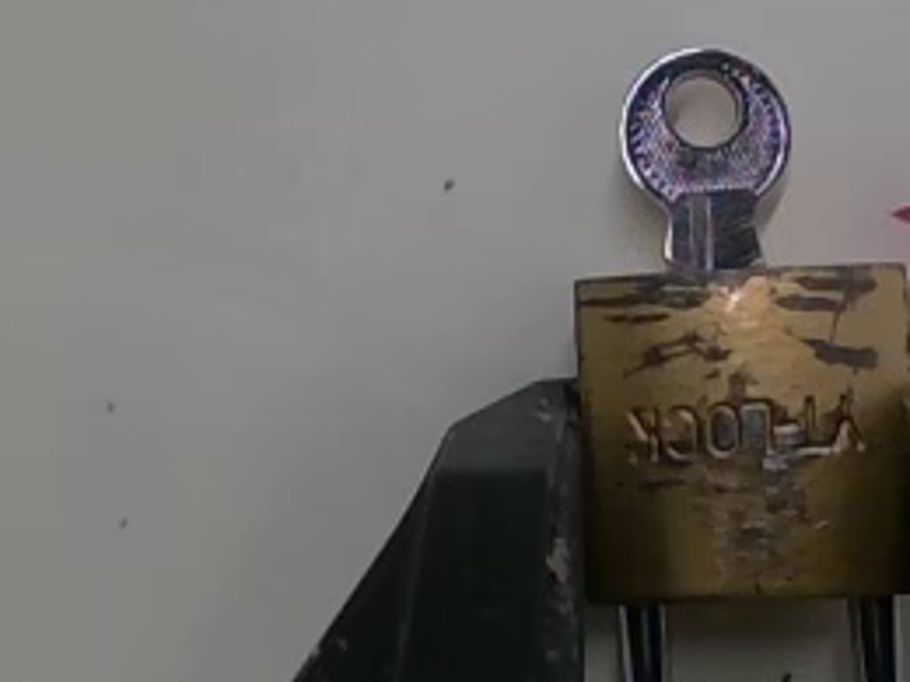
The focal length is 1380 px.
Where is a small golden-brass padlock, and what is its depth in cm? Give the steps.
Position in the image: (743, 393)
Endpoints: (743, 272), (749, 597)
Apparent size = √((749 − 743)² + (597 − 272)²) = 325 px
Physical size ≈ 2.2 cm
Depth = focal length × physical size / apparent size = 1380 × 2.2 / 325 = 9.3 cm
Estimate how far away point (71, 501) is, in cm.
10.8
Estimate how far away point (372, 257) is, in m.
0.111
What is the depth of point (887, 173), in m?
0.113
